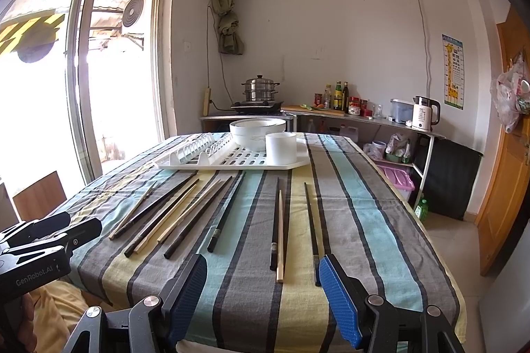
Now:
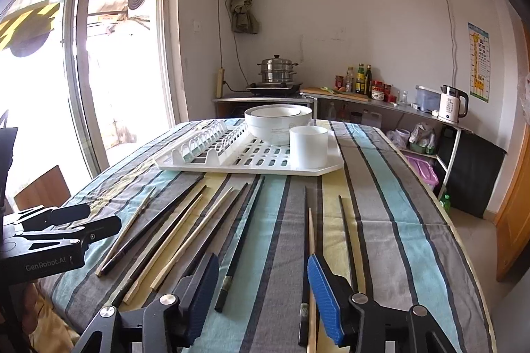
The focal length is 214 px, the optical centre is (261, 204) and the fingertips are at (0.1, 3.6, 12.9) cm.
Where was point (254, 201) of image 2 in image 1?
[237, 187]
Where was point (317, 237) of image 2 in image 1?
[285, 208]
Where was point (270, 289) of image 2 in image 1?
[248, 237]
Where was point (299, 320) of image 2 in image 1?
[270, 254]
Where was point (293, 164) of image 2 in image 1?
[268, 162]
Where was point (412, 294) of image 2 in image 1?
[363, 241]
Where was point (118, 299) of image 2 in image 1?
[130, 249]
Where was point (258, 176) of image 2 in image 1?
[240, 172]
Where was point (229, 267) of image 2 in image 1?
[217, 225]
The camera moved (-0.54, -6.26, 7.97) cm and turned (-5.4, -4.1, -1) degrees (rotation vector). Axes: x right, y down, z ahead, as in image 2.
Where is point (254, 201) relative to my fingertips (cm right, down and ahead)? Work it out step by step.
Match in image 1: (237, 187)
Lens distortion: small
With the camera's turn undone = (237, 187) rotated by (5.4, 4.1, 1) degrees = (253, 166)
Disparity in y = 166 - 201 = -35 px
Pixels from centre = 166 - 204 = -38 px
Depth = (focal length * move down - pixels from centre * move ahead) / disparity = (214 * (-6.26) - (-38) * 7.97) / (-35) = (-1339.64 - (-302.86)) / (-35) = -1036.78 / (-35) = 29.6 cm
Right of the camera = (x - centre x) * depth / focal length = (254 - 261) * 29.6 / 214 = -1.0 cm
Down from the camera = (y - centre y) * depth / focal length = (201 - 204) * 29.6 / 214 = -0.4 cm
Offset = (right, down, depth) - fingertips = (-1.0, -0.4, 29.6) - (0.1, 3.6, 12.9) = (-1.1, -4.0, 16.7) cm
If I closed now, would that point be between the fingertips? no
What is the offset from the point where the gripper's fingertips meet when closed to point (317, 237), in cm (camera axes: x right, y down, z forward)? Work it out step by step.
Match in image 1: (285, 208)
Lens distortion: small
With the camera's turn undone = (285, 208) rotated by (5.4, 4.1, 1) degrees = (301, 188)
Disparity in y = 188 - 237 = -49 px
Pixels from centre = 188 - 204 = -16 px
Depth = (focal length * move down - pixels from centre * move ahead) / disparity = (214 * (-6.26) - (-16) * 7.97) / (-49) = (-1339.64 - (-127.52)) / (-49) = -1212.12 / (-49) = 24.7 cm
Right of the camera: about 6.7 cm
Down from the camera: about 4.0 cm
Offset = (right, down, depth) - fingertips = (6.7, 4.0, 24.7) - (0.1, 3.6, 12.9) = (6.6, 0.4, 11.8) cm
If I closed now, would that point be between the fingertips? no
